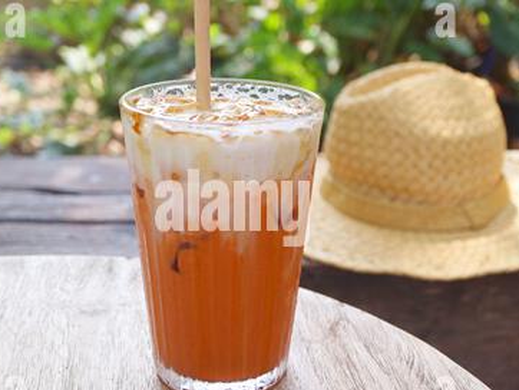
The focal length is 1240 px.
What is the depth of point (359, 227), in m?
1.043
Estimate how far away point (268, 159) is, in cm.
55.0
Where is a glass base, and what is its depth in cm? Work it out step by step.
Location: (221, 386)
Edges: (161, 380), (278, 382)
Size in the image = √((278 - 161)² + (382 - 380)²) = 117 px
Actual size ≈ 5.6 cm
Depth = focal length × actual size / size in the image = 1240 × 5.6 / 117 = 59.4 cm
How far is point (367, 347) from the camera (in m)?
0.631
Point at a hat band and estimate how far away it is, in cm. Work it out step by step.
Location: (417, 212)
Edges: (324, 198), (499, 212)
Size in the image = √((499 - 324)² + (212 - 198)²) = 176 px
Actual size ≈ 14.7 cm
Depth = focal length × actual size / size in the image = 1240 × 14.7 / 176 = 103.6 cm
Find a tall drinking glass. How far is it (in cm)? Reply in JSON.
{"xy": [221, 225], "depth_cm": 56.3}
